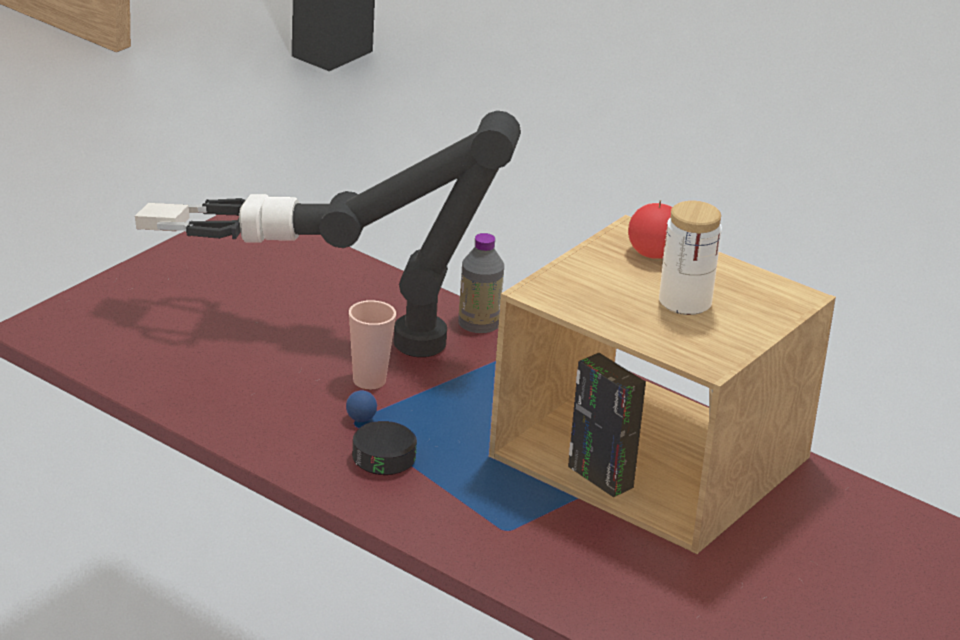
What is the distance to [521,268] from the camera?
5.07 meters

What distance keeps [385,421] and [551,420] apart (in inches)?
9.32

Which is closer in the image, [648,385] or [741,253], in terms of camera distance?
[648,385]

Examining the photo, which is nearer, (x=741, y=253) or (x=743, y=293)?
(x=743, y=293)

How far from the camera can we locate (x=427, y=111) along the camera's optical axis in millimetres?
5729

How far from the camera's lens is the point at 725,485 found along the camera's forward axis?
2880mm

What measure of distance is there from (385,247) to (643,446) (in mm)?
2112

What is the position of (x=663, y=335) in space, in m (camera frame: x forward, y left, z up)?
(2.850, -0.231, -0.019)

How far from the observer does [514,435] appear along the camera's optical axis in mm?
3065

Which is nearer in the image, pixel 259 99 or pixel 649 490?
pixel 649 490

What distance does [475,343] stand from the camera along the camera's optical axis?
329.2 cm

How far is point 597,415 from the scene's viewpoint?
115.59 inches

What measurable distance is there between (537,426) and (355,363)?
0.27 metres

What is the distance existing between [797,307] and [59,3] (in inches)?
137.80

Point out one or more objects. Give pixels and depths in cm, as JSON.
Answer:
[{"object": "can", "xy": [384, 448], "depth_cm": 298.2}, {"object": "ball", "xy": [361, 406], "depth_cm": 306.9}]

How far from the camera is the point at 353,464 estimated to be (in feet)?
9.87

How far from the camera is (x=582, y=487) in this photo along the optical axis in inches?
117.30

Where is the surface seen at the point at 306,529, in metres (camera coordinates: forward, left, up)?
(4.179, 0.320, -0.386)
